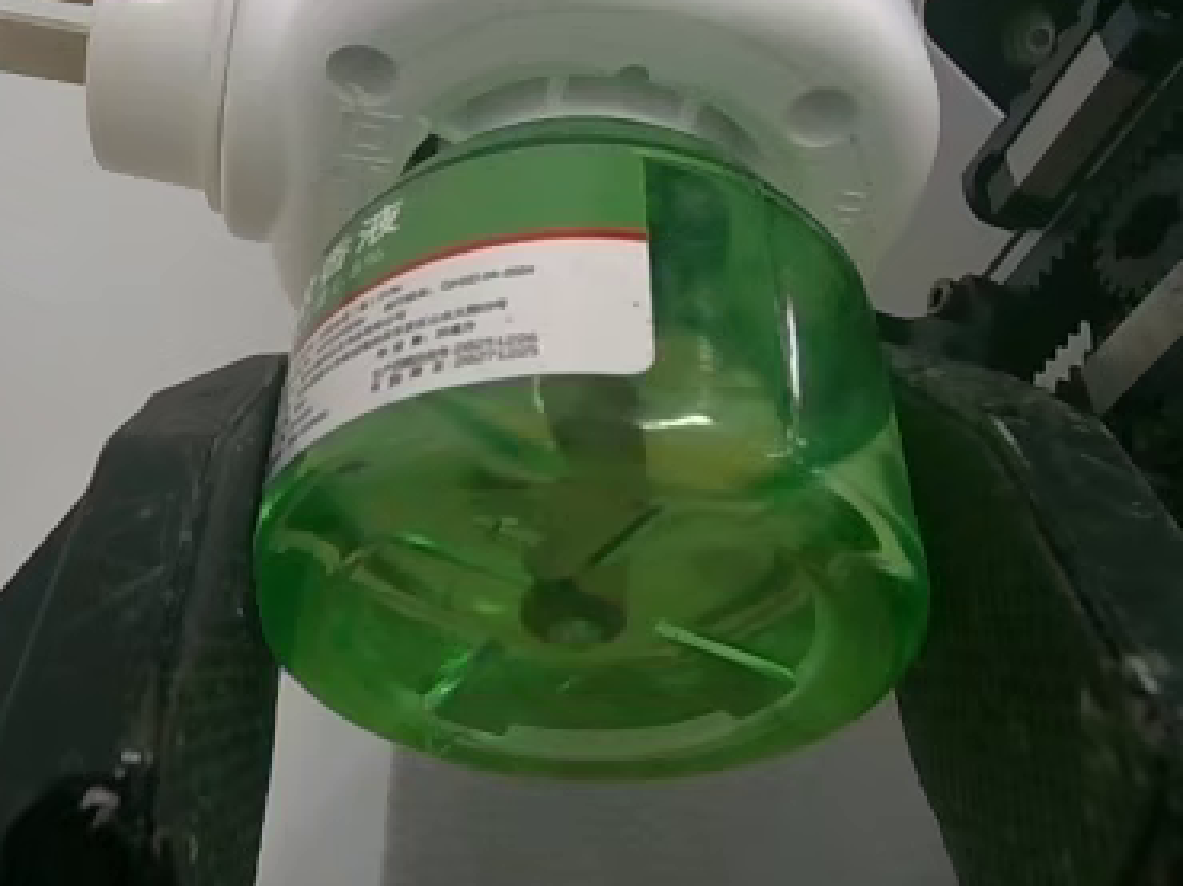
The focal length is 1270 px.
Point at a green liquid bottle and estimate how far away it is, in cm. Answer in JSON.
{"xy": [589, 510], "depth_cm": 7.2}
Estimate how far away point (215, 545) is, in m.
0.072
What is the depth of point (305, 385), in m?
0.079
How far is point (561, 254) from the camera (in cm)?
7.5
